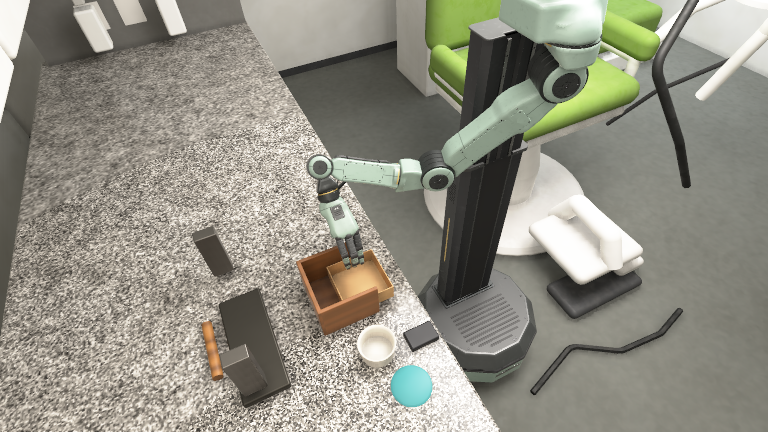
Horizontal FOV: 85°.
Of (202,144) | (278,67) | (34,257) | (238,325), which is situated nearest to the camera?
(238,325)

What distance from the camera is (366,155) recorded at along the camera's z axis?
3.219 meters

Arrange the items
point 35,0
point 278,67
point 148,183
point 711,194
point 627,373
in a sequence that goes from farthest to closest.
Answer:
1. point 278,67
2. point 711,194
3. point 35,0
4. point 627,373
5. point 148,183

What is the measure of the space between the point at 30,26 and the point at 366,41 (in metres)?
2.661

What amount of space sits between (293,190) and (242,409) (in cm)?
82.1

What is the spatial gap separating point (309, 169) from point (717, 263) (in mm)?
2521

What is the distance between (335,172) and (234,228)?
564 mm

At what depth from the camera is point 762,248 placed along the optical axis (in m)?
2.508

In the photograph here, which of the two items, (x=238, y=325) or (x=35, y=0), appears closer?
(x=238, y=325)

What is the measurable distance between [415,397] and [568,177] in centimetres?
224.7

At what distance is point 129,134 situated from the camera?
76.99 inches

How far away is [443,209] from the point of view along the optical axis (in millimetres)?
2727

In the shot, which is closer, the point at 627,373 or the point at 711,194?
the point at 627,373

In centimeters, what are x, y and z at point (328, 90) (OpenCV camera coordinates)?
(-50.5, -114.2, 385.5)

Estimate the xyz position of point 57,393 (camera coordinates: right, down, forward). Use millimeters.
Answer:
(-895, 486, 1161)

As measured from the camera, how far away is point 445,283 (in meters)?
1.942

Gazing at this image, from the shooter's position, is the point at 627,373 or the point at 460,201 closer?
the point at 460,201

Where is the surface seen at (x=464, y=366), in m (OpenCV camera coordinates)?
(0.360, 0.674, 1.897)

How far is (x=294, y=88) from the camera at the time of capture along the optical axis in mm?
3900

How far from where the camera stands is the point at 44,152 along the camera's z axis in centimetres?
188.9

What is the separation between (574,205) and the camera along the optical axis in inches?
86.83

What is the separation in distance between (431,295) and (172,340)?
119.4cm

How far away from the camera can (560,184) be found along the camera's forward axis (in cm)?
281.8
